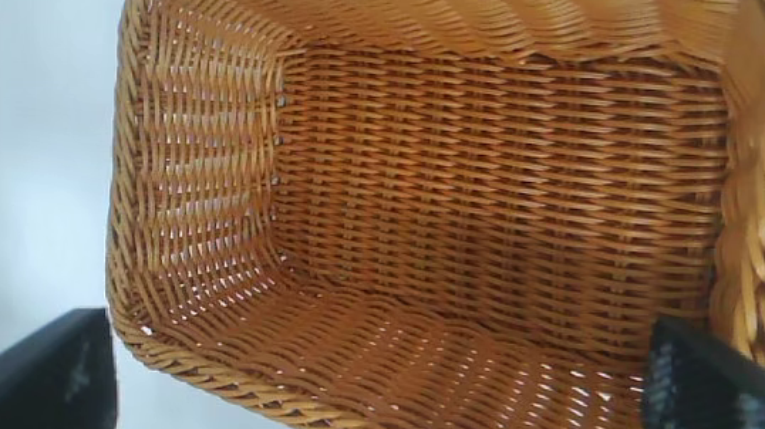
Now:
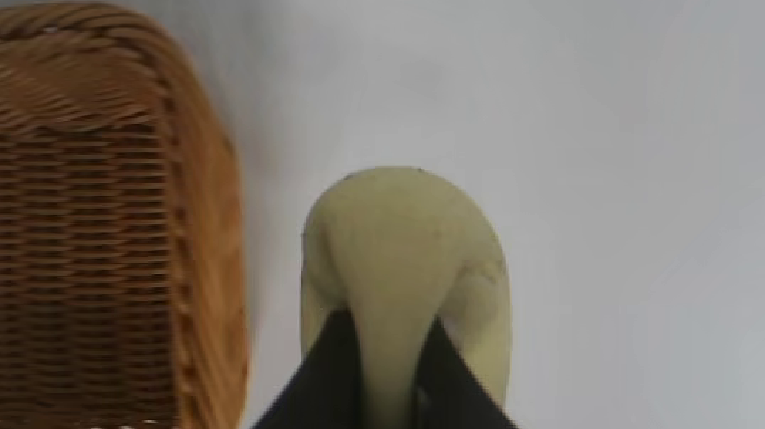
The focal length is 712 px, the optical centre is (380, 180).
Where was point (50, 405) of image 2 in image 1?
[497, 330]
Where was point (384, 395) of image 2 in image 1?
moved
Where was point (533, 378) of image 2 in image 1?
out of view
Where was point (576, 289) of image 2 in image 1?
out of view
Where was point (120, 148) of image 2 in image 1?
[619, 83]
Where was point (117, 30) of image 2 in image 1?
out of view
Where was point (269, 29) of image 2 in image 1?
out of view
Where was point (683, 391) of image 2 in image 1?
out of view
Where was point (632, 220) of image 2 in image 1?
out of view
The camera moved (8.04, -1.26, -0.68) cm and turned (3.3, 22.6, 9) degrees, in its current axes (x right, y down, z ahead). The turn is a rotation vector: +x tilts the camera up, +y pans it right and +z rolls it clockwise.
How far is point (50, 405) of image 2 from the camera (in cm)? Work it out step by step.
Same point in image 1: (497, 330)
Lens distortion: small
Without the rotation = (497, 330) rotated by (-3.3, -22.6, -9) degrees = (239, 377)
Disparity in x = 239 - 50 = 189 px
Pixels from centre = 239 - 380 = -141 px
Depth = (focal length × move right - pixels from centre × move ahead) / disparity = (712 × 8.04 - (-141) × (-0.68)) / 189 = (5724.48 - 95.88) / 189 = 5628.6 / 189 = 29.8 cm
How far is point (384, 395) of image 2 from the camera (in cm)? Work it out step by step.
Same point in image 1: it moved, so can't triangulate
Estimated depth ≈ 9.4 cm
